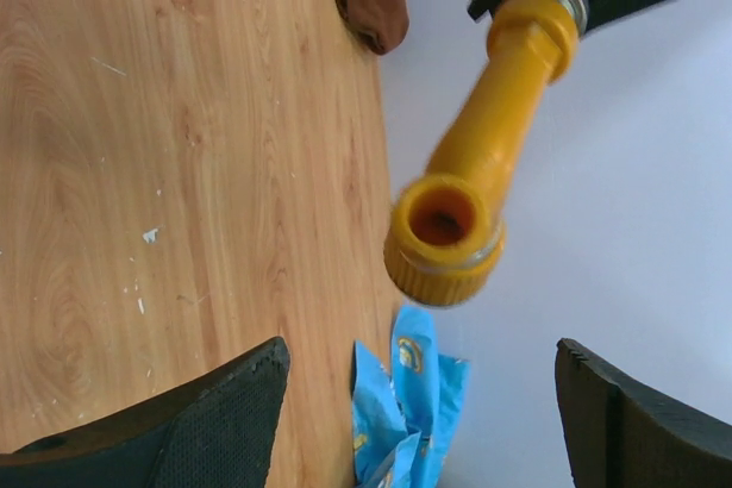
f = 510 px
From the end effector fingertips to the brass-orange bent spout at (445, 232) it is 2 in.
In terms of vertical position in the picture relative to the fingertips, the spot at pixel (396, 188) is further up.
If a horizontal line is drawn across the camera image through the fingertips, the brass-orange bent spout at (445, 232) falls above it.
